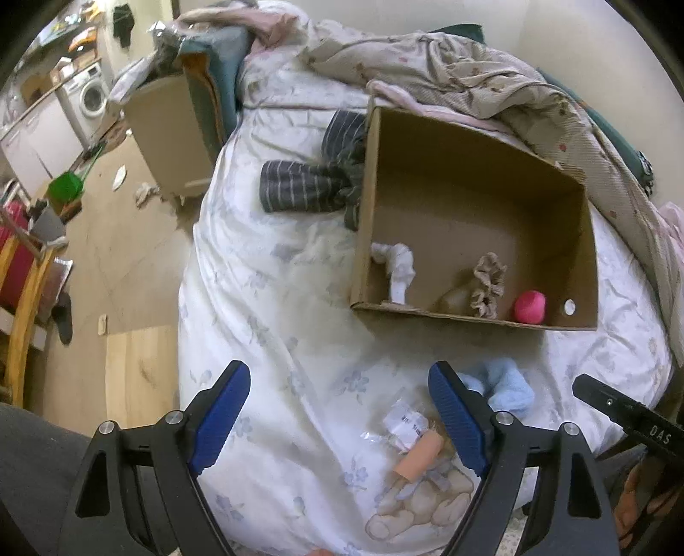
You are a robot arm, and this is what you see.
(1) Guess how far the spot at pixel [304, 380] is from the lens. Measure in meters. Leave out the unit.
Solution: 0.234
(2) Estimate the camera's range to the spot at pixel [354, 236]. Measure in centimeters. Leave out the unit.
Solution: 31.6
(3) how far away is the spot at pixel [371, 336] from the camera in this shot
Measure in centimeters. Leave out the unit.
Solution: 25.7
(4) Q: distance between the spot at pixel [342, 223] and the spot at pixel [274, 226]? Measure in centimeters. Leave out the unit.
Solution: 8.6
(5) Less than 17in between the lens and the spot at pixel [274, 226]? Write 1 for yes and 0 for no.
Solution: 1
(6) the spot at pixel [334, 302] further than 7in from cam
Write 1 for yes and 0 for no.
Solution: 1
